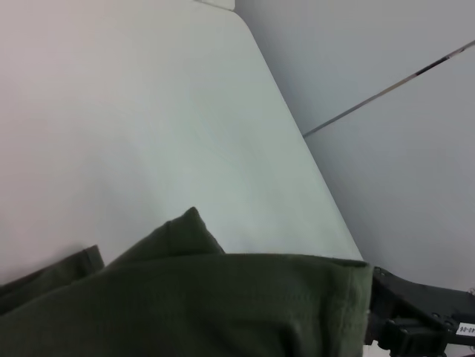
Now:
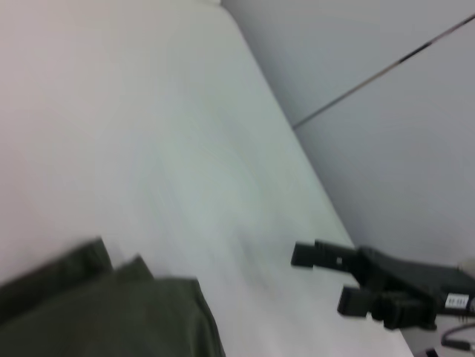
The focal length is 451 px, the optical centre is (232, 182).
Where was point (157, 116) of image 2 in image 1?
[163, 119]
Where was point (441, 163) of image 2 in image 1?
[455, 181]
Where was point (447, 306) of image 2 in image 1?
[458, 335]
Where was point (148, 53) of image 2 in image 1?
[158, 55]
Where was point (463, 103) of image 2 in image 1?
out of view
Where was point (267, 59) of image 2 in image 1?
[280, 65]
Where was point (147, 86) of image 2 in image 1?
[154, 88]
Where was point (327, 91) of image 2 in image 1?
[340, 100]
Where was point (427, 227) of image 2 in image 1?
[438, 246]
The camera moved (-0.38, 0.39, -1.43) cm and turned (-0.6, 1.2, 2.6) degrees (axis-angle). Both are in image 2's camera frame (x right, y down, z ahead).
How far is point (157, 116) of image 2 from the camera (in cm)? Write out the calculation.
Same point in image 1: (163, 119)
Lens distortion: small
With the camera's turn undone = (163, 119) rotated by (0.6, -1.2, -2.6) degrees = (150, 117)
Parallax in x = 150 − 157 = -7 px, too small to triangulate
Depth ≈ 43.3 cm
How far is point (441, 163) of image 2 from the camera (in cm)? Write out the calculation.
Same point in image 1: (455, 181)
Lens distortion: small
With the camera's turn undone = (455, 181) rotated by (0.6, -1.2, -2.6) degrees = (443, 167)
Parallax in y = 167 − 163 = 4 px, too small to triangulate
Depth ≈ 62.7 cm
